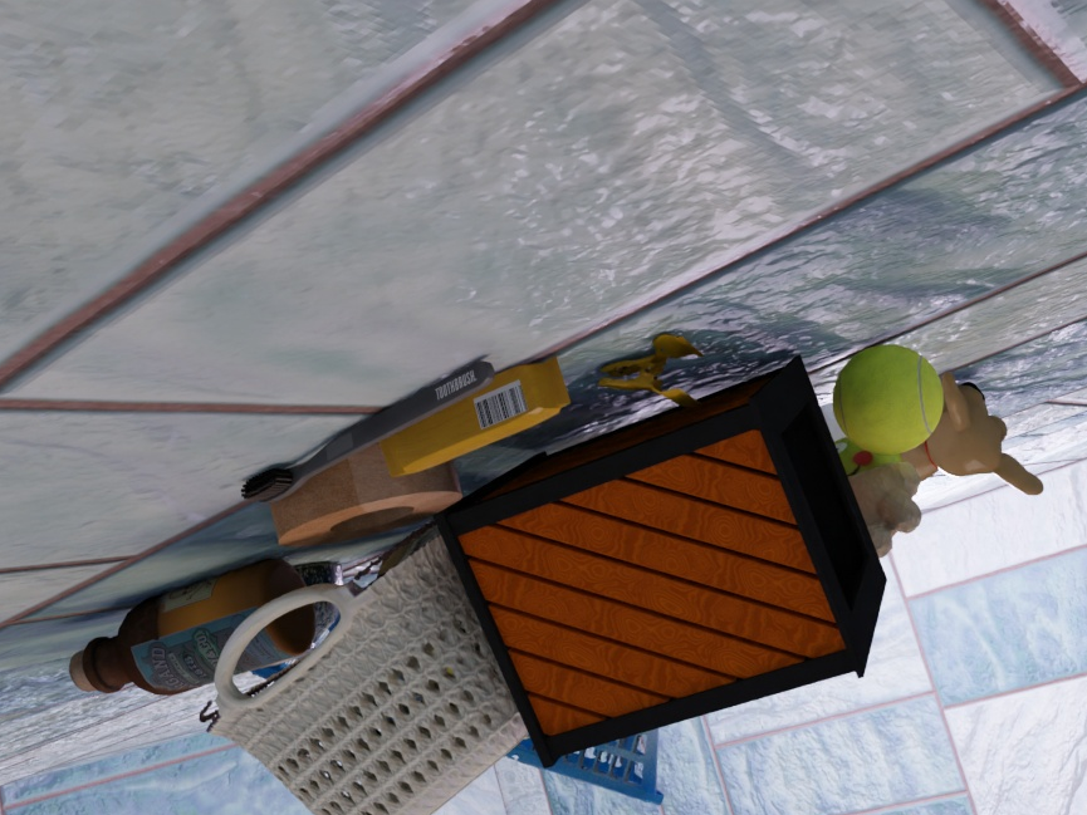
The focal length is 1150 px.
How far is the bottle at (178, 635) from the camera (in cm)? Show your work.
Endpoints: (75, 685), (313, 605)
Physical size: about 16.9 cm
Size in the image = sqrt((313 - 75)^2 + (685 - 605)^2) = 251 px
Depth = focal length * physical size / size in the image = 1150 * 16.9 / 251 = 77.4 cm
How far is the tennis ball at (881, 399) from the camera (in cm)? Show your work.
Endpoints: (888, 343), (888, 455)
Physical size: about 6.6 cm
Size in the image = 455 - 343 = 112 px
Depth = focal length * physical size / size in the image = 1150 * 6.6 / 112 = 67.8 cm
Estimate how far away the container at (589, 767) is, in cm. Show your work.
Endpoints: (257, 671), (657, 777)
Physical size: about 38.7 cm
Size in the image = sqrt((657 - 257)^2 + (777 - 671)^2) = 414 px
Depth = focal length * physical size / size in the image = 1150 * 38.7 / 414 = 107.5 cm
